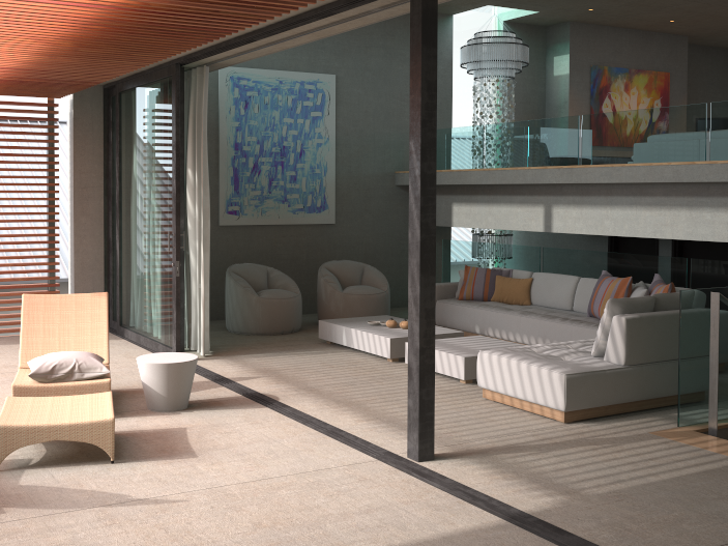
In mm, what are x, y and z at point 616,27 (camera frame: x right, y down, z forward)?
(4004, -3896, 14509)

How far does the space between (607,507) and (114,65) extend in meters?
5.43

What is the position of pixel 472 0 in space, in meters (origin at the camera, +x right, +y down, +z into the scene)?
(1.49, -3.74, 12.44)

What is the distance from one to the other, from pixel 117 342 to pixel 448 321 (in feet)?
12.4

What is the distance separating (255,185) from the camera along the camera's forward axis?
471 inches

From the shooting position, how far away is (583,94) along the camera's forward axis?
561 inches

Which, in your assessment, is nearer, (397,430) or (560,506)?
(560,506)

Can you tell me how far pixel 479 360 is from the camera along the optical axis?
24.4 ft

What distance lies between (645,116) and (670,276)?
180cm

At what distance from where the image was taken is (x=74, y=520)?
15.4 ft

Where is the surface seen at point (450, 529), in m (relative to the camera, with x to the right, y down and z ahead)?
(0.43, 1.28, 4.67)

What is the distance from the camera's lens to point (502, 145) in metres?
11.4

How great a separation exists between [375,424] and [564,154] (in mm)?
5095

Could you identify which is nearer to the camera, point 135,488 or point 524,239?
point 135,488

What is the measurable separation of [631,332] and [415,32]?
2.90m

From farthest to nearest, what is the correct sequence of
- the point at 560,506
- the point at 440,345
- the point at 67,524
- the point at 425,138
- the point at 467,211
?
the point at 467,211
the point at 440,345
the point at 425,138
the point at 560,506
the point at 67,524

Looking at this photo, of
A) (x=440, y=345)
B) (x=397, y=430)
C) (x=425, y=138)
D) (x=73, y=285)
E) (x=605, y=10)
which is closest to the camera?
(x=425, y=138)

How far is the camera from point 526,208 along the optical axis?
1125 cm

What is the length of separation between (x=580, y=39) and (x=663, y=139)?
5.28 m

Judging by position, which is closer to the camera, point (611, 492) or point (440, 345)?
point (611, 492)

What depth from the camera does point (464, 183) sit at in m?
11.8

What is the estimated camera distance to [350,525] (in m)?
4.70

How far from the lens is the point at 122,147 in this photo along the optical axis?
33.8ft
